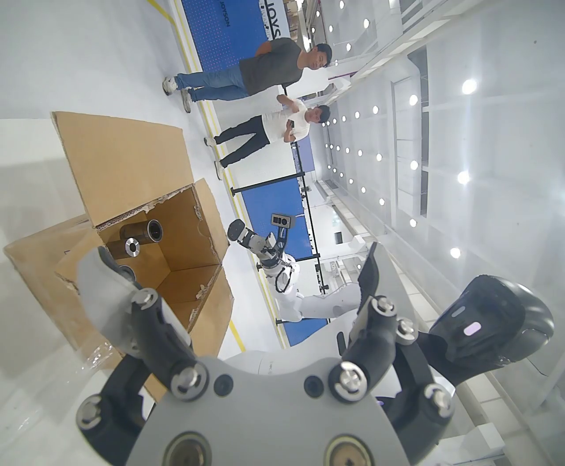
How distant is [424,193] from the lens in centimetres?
388.7

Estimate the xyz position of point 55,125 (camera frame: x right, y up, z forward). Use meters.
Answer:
(-0.204, 0.106, 0.184)

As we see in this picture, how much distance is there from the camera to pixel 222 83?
6.558 ft

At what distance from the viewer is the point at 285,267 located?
620 millimetres

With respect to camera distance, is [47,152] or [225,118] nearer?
[47,152]

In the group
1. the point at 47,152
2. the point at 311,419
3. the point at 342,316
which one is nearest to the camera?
the point at 311,419

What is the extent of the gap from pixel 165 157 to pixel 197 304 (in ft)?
0.960

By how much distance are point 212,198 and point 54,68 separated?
117.9cm

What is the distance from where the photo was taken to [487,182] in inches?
100.43

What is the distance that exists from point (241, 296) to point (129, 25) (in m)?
2.967

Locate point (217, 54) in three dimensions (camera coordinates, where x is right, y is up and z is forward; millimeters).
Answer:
(-641, 2224, 2482)

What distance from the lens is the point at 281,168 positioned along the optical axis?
3.062 meters

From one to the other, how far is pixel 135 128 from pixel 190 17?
10.661 feet

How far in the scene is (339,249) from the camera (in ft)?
19.157

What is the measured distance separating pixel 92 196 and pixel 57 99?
4.063 ft

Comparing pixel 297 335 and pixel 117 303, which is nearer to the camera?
pixel 117 303

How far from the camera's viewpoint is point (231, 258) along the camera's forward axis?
2878 mm

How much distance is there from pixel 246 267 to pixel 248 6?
3340 mm

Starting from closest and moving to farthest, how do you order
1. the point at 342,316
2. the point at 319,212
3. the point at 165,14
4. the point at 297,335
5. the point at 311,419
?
the point at 311,419, the point at 342,316, the point at 165,14, the point at 297,335, the point at 319,212

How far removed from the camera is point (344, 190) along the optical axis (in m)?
6.609

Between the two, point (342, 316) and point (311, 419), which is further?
point (342, 316)

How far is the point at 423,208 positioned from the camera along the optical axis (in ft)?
13.128

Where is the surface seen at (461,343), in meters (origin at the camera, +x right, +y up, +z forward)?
(0.429, -0.240, 0.445)
